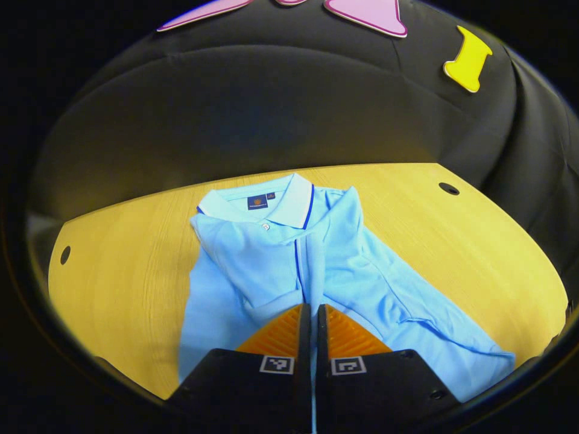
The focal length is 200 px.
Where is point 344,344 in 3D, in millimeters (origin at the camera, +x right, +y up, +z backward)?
(27, -79, -80)

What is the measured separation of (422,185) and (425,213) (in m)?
0.11

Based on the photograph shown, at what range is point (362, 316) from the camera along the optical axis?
13.5 centimetres

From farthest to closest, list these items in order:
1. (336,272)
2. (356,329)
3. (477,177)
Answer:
(477,177)
(336,272)
(356,329)

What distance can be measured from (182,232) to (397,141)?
17.37 inches

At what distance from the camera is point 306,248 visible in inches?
7.48

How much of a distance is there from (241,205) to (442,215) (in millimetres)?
320

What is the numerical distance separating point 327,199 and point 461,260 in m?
0.21

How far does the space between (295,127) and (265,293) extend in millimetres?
272

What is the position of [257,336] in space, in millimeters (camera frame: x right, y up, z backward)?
(-22, -78, -92)

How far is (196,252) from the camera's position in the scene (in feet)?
0.70

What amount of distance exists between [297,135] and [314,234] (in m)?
0.20

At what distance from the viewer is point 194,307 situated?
0.15m

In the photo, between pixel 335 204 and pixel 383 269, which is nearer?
pixel 383 269

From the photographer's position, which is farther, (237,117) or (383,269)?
(237,117)

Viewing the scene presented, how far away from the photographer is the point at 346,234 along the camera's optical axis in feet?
0.67

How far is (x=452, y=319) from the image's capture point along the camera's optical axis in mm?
112

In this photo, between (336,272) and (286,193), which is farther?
(286,193)

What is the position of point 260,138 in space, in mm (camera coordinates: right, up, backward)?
(-50, 142, -285)

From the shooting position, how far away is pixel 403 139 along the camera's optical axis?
33.4cm

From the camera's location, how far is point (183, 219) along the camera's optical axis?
0.856 feet

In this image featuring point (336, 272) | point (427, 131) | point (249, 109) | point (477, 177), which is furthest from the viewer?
point (477, 177)

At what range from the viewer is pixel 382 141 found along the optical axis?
33.1cm
